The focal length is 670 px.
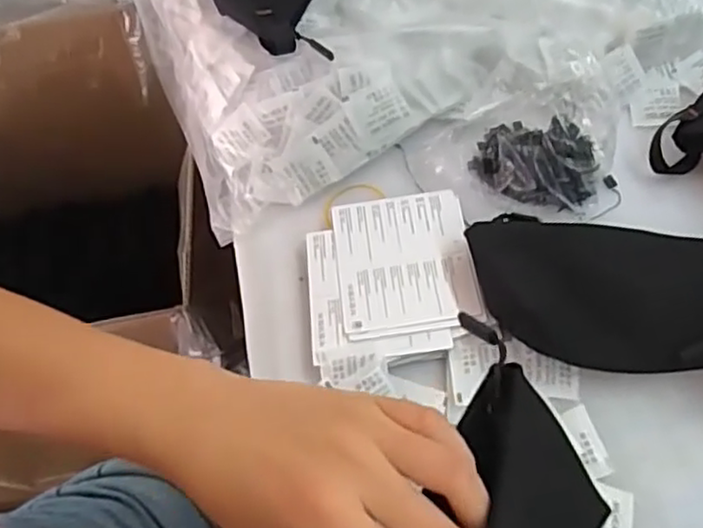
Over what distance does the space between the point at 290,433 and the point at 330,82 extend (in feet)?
1.019

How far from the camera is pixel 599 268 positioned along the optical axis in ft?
1.432

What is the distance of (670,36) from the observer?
1.739ft

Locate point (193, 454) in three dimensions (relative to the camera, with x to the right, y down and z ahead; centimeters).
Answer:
(-6.2, 7.3, 27.8)

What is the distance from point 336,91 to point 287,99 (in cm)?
3.7

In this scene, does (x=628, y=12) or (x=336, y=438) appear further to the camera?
(x=628, y=12)

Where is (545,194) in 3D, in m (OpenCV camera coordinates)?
(0.143, -0.052, 0.489)

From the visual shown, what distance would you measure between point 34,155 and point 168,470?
94.5 centimetres

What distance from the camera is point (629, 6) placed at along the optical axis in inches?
20.48

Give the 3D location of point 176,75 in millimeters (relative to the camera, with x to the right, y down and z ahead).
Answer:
(-159, -174, 599)

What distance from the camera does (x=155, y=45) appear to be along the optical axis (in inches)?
24.17

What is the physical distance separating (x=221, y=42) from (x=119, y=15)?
1.590 ft

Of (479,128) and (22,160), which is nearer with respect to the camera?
(479,128)

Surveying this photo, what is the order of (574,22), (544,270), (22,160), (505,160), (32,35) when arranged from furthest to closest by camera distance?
1. (22,160)
2. (32,35)
3. (574,22)
4. (505,160)
5. (544,270)

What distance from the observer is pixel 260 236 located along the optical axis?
0.502m

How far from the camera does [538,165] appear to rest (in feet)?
1.551

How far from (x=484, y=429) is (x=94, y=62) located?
843mm

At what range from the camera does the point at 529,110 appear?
521 millimetres

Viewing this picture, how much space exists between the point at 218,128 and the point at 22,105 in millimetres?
596

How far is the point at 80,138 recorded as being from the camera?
3.489 feet

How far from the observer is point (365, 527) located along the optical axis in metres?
0.244

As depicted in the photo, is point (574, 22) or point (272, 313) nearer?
point (272, 313)

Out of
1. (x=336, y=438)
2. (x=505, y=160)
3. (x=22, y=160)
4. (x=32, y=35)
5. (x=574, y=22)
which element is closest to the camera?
(x=336, y=438)
